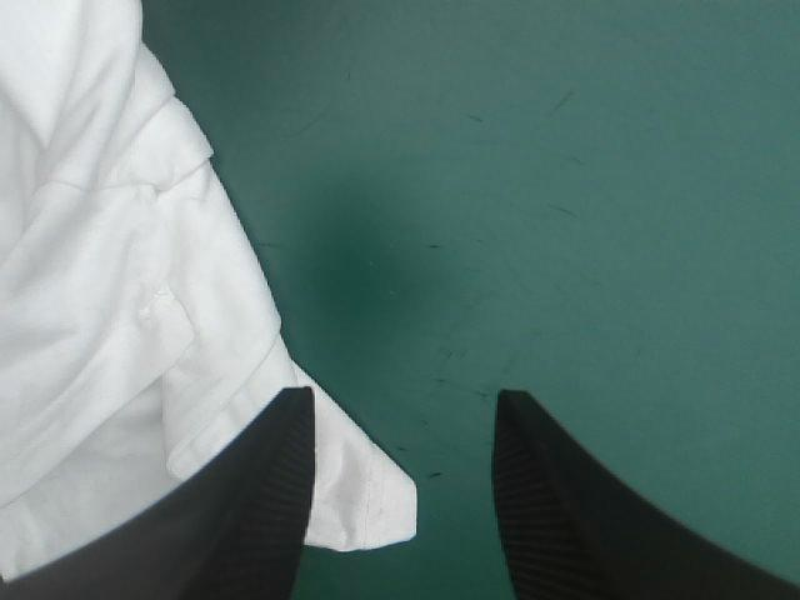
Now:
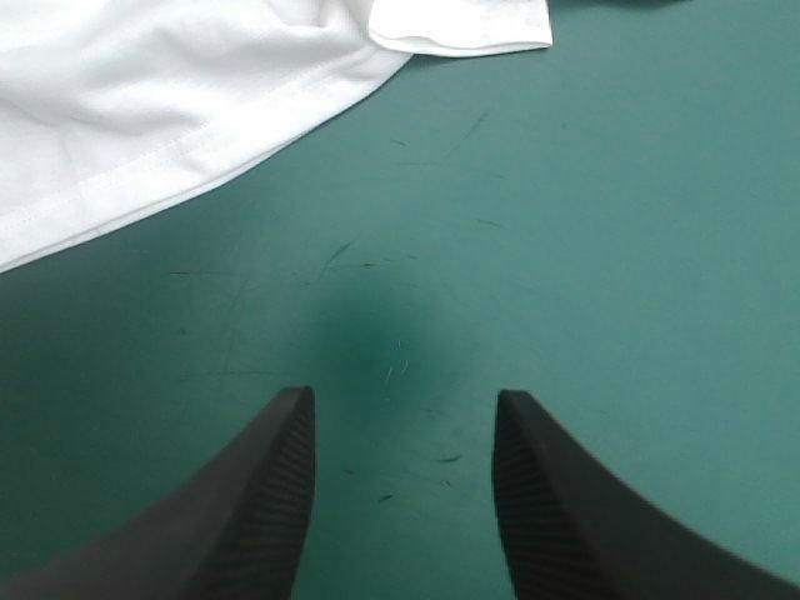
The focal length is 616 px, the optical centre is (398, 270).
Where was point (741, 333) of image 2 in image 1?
[798, 332]
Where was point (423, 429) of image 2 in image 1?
[476, 411]
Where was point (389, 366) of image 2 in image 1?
[447, 349]
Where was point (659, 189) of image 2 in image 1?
[739, 182]
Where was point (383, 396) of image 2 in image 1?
[439, 378]
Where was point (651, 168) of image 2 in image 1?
[735, 159]
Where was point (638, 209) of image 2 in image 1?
[715, 201]
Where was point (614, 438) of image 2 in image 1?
[662, 428]
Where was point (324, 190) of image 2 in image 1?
[392, 163]
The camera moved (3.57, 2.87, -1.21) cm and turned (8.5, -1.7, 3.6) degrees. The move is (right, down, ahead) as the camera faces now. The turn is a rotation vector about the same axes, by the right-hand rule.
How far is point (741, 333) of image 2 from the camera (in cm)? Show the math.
In image 1: (798, 332)
Lens distortion: small
Corrected for the turn = (798, 332) rotated by (-8.5, 1.7, -3.6) degrees = (841, 401)
Disparity in x = 841 - 741 = 100 px
Pixels from centre = 841 - 398 = 443 px
Depth = (focal length × move right - pixels from centre × move ahead) / disparity = (616 × 3.57 - 443 × (-1.21)) / 100 = (2199.12 - (-536.03)) / 100 = 2735.15 / 100 = 27.4 cm
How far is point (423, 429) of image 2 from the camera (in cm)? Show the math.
In image 1: (476, 411)
Lens distortion: small
Corrected for the turn = (476, 411) rotated by (-8.5, 1.7, -3.6) degrees = (511, 506)
Disparity in x = 511 - 423 = 88 px
Pixels from centre = 511 - 398 = 113 px
Depth = (focal length × move right - pixels from centre × move ahead) / disparity = (616 × 3.57 - 113 × (-1.21)) / 88 = (2199.12 - (-136.73)) / 88 = 2335.85 / 88 = 26.5 cm
